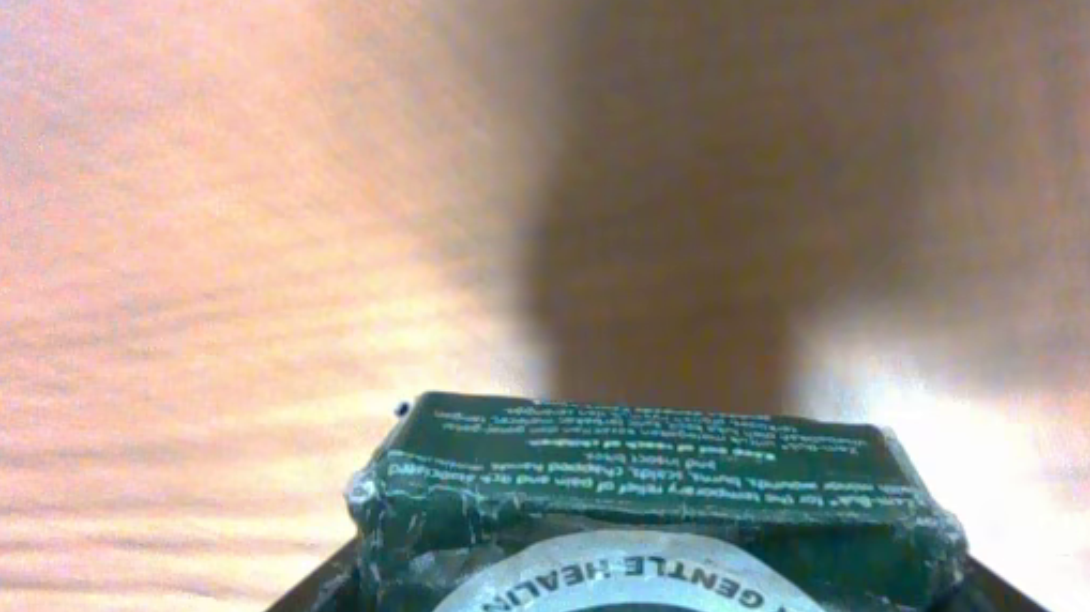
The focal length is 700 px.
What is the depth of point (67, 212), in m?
0.151
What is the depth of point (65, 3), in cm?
14.1
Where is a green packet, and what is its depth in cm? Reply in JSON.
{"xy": [639, 561], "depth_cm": 6.9}
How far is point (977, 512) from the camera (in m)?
0.129
